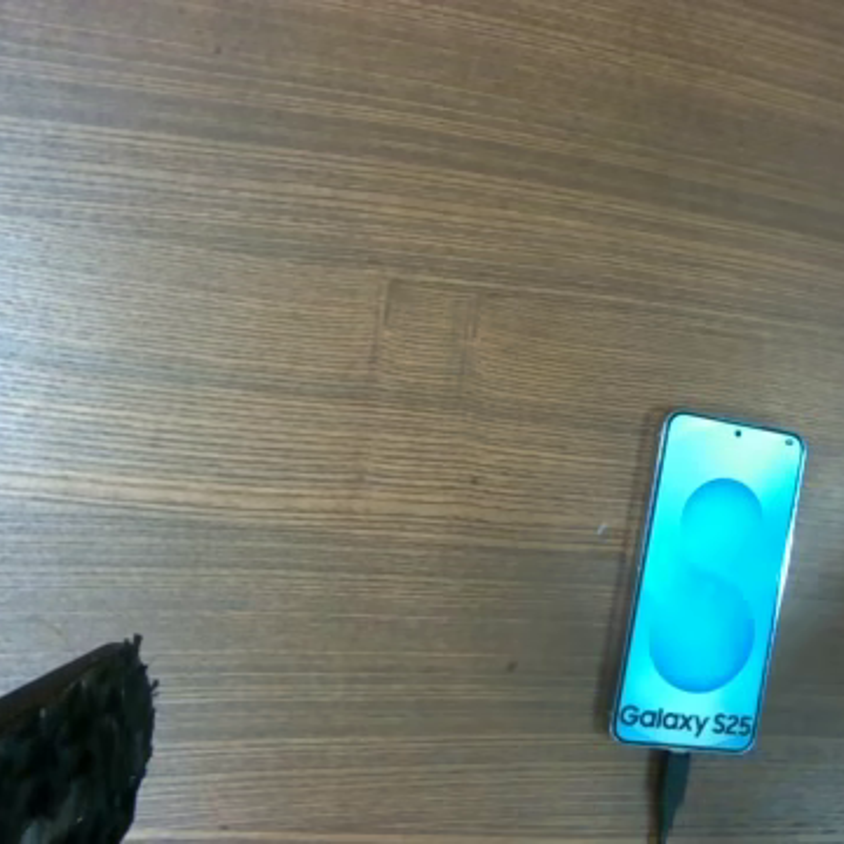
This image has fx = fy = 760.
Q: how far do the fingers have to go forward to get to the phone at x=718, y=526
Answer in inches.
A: 8.3 in
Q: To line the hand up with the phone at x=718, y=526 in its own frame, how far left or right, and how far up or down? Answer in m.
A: 0.088 m to the right and 0.116 m down
